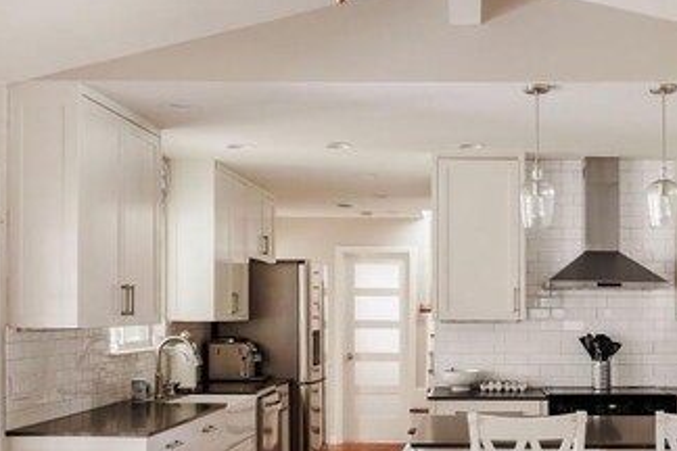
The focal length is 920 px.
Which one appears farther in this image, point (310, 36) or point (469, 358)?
point (469, 358)

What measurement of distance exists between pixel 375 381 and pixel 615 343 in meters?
3.91

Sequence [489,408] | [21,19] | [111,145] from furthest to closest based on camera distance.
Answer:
[489,408], [111,145], [21,19]

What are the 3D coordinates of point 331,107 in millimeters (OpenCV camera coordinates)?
(-31, -574, 4612)

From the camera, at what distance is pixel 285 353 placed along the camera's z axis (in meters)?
6.96

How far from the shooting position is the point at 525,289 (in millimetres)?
6027

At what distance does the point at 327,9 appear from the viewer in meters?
4.19

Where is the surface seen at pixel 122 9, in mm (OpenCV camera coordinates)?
(-841, -839, 3756)

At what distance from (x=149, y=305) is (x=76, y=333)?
1.32 feet

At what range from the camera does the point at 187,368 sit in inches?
240

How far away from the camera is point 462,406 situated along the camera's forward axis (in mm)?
5588

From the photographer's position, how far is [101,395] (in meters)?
5.12

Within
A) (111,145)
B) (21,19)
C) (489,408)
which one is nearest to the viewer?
(21,19)

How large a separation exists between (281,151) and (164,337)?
1.58 metres

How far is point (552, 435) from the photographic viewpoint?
333 centimetres

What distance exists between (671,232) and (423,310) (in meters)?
3.84

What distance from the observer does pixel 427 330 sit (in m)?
9.58

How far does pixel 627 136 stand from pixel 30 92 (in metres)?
3.21

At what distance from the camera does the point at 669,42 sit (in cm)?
403

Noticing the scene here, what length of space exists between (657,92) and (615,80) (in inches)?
11.7

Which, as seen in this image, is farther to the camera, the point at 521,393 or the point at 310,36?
the point at 521,393

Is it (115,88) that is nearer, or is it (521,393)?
(115,88)

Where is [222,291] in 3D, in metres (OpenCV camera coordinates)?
(-0.79, 0.45, 6.34)
